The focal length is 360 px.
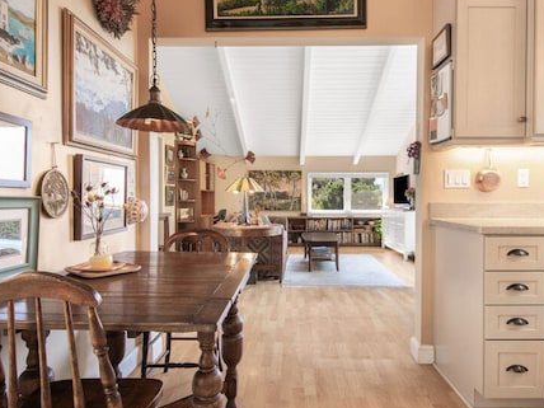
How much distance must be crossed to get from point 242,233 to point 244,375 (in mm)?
2452

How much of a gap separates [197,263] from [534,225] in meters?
1.80

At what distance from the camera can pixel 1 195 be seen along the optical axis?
1512mm

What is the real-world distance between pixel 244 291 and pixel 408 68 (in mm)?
4018

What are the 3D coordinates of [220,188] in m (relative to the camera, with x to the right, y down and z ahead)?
(-1.18, -0.37, 8.98)

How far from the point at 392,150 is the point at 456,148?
20.2 ft

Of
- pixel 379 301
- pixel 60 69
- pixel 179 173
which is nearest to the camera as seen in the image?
pixel 60 69

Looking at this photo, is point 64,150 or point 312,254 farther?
point 312,254

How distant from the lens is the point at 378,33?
2.43 m

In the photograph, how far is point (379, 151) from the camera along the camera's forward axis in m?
8.31

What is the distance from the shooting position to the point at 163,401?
2172 mm

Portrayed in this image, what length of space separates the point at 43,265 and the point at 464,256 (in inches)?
83.6

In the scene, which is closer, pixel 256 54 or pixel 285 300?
pixel 285 300

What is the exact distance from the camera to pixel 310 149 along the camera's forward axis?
8330 mm

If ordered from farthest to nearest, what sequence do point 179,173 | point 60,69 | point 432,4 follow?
point 179,173, point 432,4, point 60,69

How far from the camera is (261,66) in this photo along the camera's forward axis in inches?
218

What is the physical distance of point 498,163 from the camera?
2314mm

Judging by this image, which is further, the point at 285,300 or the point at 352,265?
the point at 352,265

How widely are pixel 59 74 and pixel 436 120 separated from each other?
2.13m

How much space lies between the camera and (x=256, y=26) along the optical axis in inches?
100

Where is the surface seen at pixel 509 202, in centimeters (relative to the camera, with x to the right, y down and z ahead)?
(162, -1, 229)

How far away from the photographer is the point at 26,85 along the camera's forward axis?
1.63m

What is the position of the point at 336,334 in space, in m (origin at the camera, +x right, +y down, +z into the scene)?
(0.55, 1.10, 3.03)
